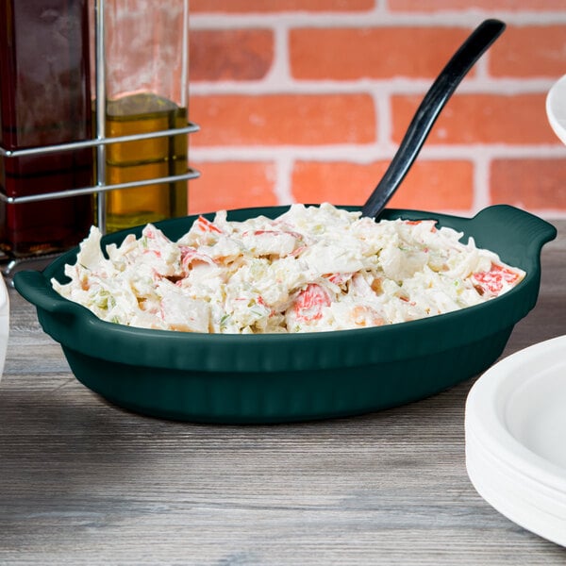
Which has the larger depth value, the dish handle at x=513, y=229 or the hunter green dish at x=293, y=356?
the dish handle
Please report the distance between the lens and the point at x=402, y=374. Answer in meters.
0.929 m
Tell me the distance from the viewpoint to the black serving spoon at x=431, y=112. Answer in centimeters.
115.4 cm
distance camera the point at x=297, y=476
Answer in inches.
35.1 in
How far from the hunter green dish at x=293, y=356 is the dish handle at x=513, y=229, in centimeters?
22.4 cm
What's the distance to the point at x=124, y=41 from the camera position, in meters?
1.196 m
